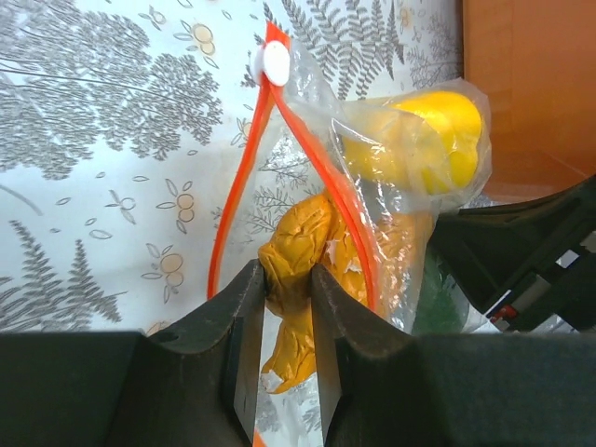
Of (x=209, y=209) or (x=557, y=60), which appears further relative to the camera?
(x=557, y=60)

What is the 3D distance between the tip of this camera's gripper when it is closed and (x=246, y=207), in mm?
94

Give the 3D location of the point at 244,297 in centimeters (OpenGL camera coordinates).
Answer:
(-1.3, -2.0, -10.3)

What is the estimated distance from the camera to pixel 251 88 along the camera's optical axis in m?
0.227

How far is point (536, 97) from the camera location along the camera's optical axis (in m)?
0.275

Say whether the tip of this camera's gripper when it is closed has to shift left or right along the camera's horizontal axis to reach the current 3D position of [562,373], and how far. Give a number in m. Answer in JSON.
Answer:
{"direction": "right", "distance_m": 0.025}

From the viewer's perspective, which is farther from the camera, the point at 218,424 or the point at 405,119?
the point at 405,119

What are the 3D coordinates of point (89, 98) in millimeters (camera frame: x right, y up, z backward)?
(-99, 63, -178)

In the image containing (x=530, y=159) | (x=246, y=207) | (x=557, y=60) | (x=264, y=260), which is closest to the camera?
(x=264, y=260)

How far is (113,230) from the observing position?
0.191 metres

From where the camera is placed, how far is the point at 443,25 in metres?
0.328

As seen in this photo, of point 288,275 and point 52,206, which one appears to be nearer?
point 288,275

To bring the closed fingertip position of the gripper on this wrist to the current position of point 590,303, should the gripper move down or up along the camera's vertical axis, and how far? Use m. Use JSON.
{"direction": "down", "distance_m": 0.021}

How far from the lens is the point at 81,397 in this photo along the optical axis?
0.030m

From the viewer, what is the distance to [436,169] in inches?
9.63

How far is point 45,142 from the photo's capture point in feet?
0.557

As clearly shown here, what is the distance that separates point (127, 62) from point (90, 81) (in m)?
0.021

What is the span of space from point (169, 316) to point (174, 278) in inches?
0.88

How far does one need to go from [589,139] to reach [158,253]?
298 mm

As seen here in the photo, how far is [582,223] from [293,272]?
0.467ft

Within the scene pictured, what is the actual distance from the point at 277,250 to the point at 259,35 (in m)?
0.151

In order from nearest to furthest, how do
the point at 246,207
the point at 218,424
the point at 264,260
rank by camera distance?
the point at 218,424, the point at 264,260, the point at 246,207

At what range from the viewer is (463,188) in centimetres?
25.1

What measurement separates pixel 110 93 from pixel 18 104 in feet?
0.130

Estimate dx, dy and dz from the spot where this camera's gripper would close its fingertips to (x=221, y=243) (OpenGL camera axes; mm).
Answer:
(-41, 8, -73)

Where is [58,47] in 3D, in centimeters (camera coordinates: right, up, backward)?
(-10.9, 8.4, -16.8)

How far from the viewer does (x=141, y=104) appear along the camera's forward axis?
0.629ft
